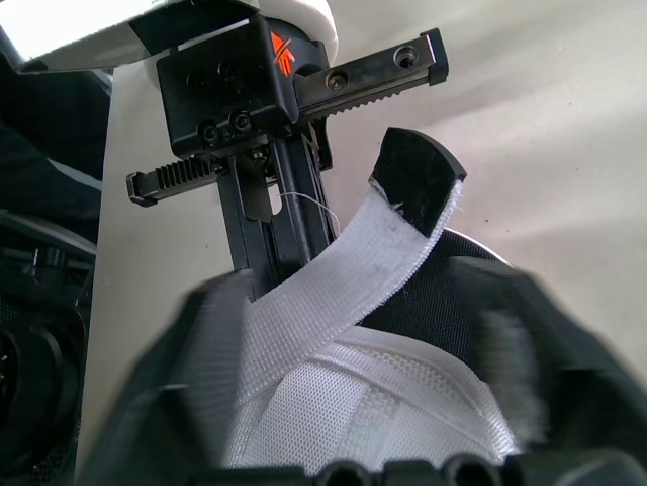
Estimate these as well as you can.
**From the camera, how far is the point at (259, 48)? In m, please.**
0.100 meters

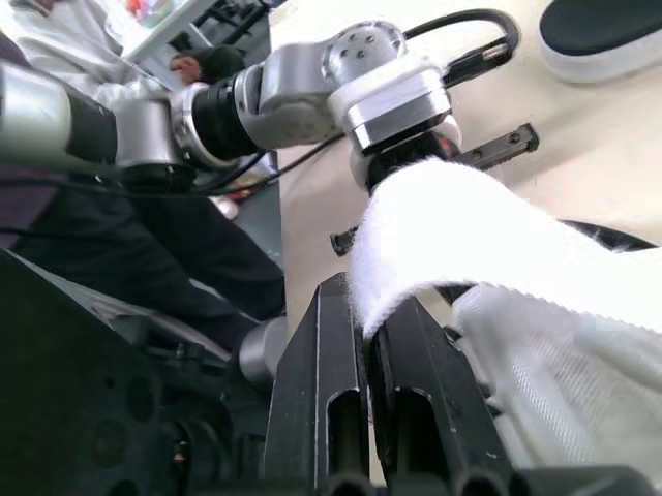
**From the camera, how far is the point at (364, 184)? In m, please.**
0.232 meters

